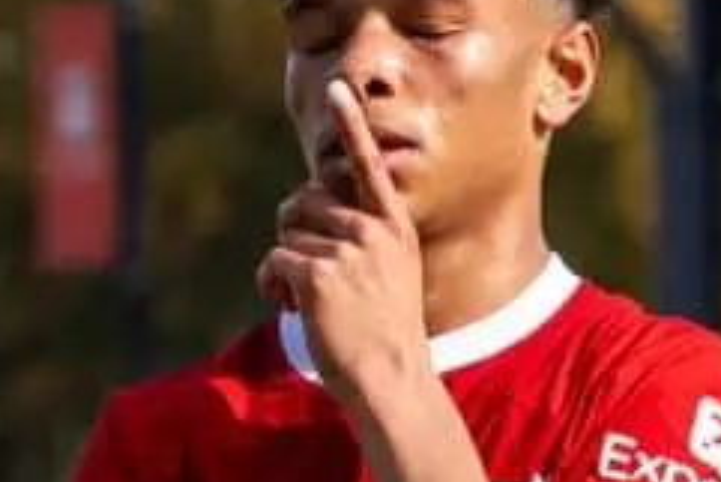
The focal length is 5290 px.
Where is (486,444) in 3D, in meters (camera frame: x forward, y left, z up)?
(4.56, -0.11, -0.18)

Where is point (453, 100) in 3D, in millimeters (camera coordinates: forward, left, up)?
(4470, -78, 119)

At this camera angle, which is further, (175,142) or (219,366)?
(175,142)

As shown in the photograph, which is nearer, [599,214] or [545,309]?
[545,309]

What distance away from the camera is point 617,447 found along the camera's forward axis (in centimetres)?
458

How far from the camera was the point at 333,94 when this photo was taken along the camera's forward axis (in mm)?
4347

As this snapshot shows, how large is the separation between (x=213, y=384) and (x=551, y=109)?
0.39 meters

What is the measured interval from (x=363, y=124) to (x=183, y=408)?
0.46m

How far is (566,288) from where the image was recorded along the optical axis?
4.71 metres

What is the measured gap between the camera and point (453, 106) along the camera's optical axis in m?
4.47

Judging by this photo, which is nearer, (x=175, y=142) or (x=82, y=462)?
(x=82, y=462)

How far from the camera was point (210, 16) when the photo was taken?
51919 millimetres

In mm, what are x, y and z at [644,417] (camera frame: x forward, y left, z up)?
(4604, -248, -154)

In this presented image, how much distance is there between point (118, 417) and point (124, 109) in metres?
30.2

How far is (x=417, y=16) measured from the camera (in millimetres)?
4480

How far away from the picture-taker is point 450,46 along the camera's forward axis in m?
4.49

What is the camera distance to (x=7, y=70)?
5314 centimetres

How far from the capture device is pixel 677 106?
4380 cm

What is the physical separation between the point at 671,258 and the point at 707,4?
2373 mm

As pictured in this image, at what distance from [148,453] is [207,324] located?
49.4m

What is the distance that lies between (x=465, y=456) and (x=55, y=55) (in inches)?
1209
